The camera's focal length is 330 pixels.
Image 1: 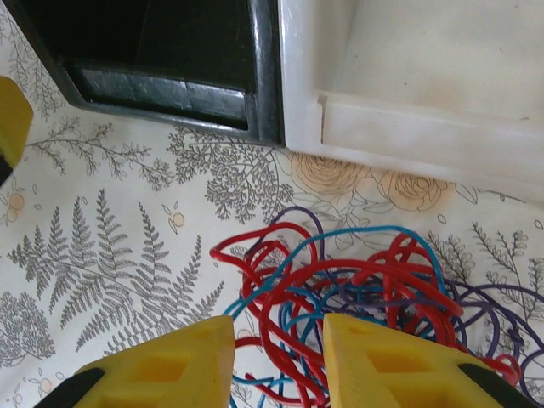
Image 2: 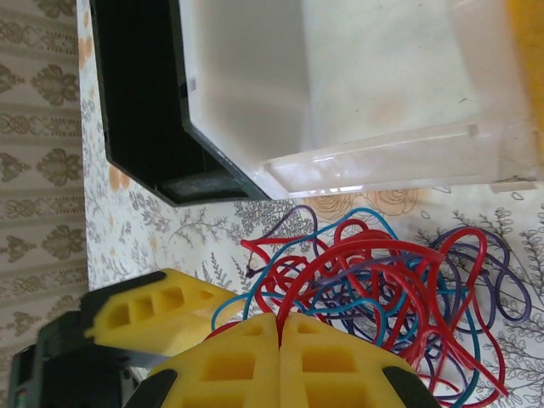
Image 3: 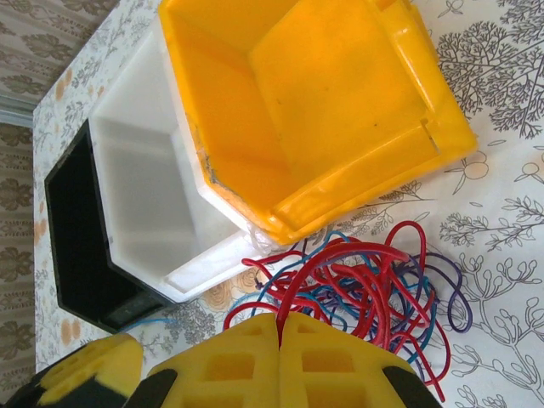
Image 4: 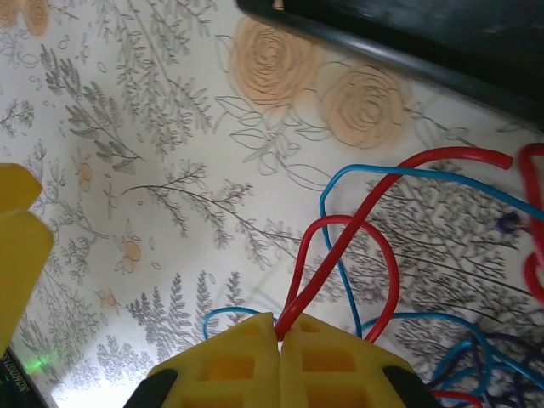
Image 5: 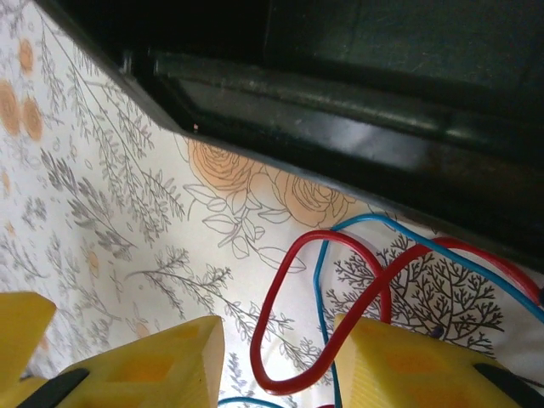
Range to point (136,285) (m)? around 0.183 meters
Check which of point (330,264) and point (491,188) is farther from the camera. point (330,264)
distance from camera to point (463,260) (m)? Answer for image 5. around 0.084 meters
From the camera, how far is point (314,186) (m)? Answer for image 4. around 0.124 meters
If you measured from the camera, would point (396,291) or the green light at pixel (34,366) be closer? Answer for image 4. point (396,291)
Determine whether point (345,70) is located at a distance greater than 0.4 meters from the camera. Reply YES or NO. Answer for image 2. NO
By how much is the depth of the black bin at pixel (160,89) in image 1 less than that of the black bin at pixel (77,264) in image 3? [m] 0.188 meters
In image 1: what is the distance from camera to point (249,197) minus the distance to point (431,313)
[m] around 0.042 meters
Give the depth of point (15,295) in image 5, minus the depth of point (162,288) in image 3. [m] -0.114 meters
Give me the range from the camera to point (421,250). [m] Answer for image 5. around 0.089 meters
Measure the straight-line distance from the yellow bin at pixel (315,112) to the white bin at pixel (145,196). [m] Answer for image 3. around 0.161 meters
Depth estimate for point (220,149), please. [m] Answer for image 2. around 0.163 meters
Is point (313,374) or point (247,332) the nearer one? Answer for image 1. point (313,374)
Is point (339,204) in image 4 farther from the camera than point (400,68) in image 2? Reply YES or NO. NO
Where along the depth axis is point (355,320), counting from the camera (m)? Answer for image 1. around 0.083 meters
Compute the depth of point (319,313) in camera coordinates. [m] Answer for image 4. around 0.130 meters
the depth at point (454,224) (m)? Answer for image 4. around 0.102 meters
